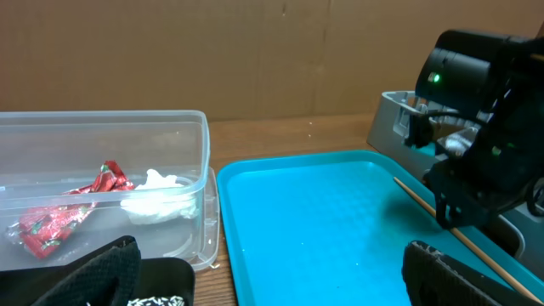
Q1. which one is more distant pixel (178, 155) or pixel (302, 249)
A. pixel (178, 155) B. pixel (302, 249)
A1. A.

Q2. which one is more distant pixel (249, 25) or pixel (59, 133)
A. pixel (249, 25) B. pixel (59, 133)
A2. A.

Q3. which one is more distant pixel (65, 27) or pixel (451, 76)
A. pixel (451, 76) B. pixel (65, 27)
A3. B.

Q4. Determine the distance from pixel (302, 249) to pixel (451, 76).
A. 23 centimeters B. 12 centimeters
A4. A.

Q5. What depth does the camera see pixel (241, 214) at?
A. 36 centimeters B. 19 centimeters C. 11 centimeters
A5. A.

